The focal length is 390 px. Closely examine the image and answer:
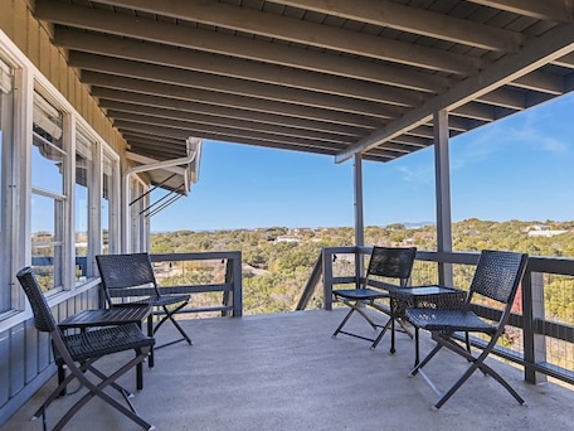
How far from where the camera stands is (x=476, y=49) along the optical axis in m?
3.06

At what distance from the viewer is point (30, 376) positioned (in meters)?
2.59

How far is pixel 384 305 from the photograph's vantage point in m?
4.70

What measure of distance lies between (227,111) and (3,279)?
2.83 meters

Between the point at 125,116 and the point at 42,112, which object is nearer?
the point at 42,112

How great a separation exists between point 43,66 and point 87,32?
51 cm

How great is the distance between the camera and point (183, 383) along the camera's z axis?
106 inches

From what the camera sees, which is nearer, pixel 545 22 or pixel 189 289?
pixel 545 22

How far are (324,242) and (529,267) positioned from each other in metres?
4.07

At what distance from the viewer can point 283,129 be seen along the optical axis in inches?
203

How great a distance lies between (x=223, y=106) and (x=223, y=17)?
1.74 meters

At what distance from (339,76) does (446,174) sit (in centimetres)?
138

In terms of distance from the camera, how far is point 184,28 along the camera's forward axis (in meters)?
2.98

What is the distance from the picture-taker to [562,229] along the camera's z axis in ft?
12.4

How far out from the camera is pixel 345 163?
20.2 ft

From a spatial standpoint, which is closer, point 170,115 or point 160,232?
point 170,115

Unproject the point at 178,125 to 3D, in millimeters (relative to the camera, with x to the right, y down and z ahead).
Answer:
(-1387, -1163, 5308)

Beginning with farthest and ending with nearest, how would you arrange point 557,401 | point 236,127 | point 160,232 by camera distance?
point 160,232 → point 236,127 → point 557,401

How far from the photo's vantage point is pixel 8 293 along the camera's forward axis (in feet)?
7.82

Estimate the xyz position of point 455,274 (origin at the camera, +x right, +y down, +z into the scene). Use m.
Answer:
(1.61, 0.56, 3.60)

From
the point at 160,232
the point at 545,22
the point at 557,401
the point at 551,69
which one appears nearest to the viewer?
the point at 557,401

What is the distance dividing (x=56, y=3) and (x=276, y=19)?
56.5 inches

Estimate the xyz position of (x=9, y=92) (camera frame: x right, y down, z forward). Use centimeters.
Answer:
(-157, -70, 244)
